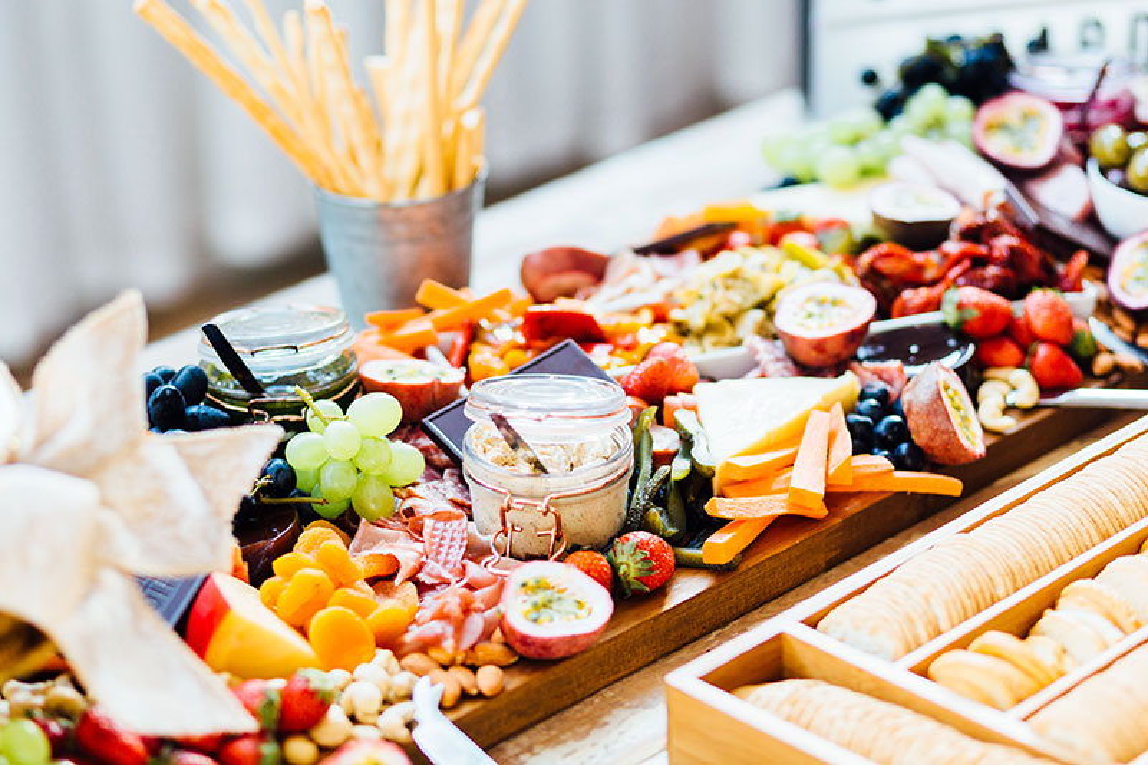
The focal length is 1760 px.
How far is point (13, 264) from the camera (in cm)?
123.6
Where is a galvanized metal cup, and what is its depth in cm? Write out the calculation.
Pixel: (396, 246)
Endpoints: (327, 264), (472, 226)
Apparent size = sqrt((472 - 327)**2 + (264 - 226)**2) = 150 px
Physical size ~ 9.9 cm
Depth = focal length * physical size / apparent size = 1760 * 9.9 / 150 = 116.2 cm
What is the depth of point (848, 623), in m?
0.796
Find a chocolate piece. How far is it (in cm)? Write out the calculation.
Pixel: (540, 365)
Endpoints: (431, 437), (584, 352)
Apparent size = sqrt((584 - 431)**2 + (437 - 352)**2) = 175 px
Physical size ~ 9.6 cm
Depth = focal length * physical size / apparent size = 1760 * 9.6 / 175 = 96.5 cm
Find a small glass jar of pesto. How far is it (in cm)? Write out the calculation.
Pixel: (281, 360)
Endpoints: (204, 371), (352, 350)
Apparent size = sqrt((352 - 204)**2 + (371 - 350)**2) = 149 px
Physical size ~ 8.2 cm
Depth = focal length * physical size / apparent size = 1760 * 8.2 / 149 = 96.9 cm
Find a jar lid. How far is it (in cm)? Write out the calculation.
Pixel: (550, 405)
Endpoints: (467, 399), (629, 411)
Apparent size = sqrt((629 - 467)**2 + (411 - 399)**2) = 162 px
Physical size ~ 8.1 cm
Depth = focal length * physical size / apparent size = 1760 * 8.1 / 162 = 88.0 cm
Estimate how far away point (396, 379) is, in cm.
99.7
